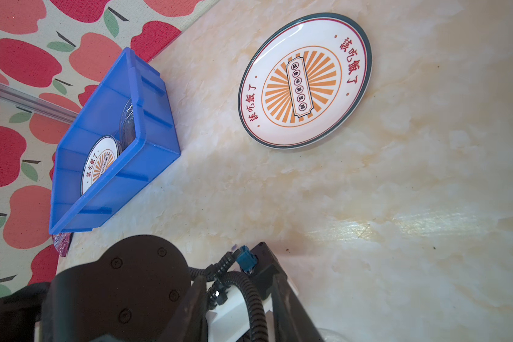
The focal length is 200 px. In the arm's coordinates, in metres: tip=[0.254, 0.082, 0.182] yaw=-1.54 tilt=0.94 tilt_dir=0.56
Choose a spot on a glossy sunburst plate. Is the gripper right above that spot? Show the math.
Glossy sunburst plate: pixel (305, 80)
Spot straight below the gripper: (322, 258)
Error right in the image ≈ 0.006 m (measured parallel to the ground, though from here the point appears left of the landing spot)
Error up in the image ≈ 0.213 m
Image right, in the arm's axes = (cos(yaw), sin(yaw)) = (cos(-1.54), sin(-1.54)) = (0.031, -1.000)
Image up, in the arm's axes = (-sin(yaw), cos(yaw)) = (1.000, 0.031)
Move = error right × image right + error up × image up = 0.006 × (0.031, -1.000) + 0.213 × (1.000, 0.031) = (0.213, 0.001) m
Target = tip + move = (0.254, 0.082) + (0.213, 0.001) = (0.467, 0.083) m
Length of the move = √(0.213² + 0.001²) = 0.213 m
Lined up (within 0.02 m)? 0.213 ≥ 0.02, so no
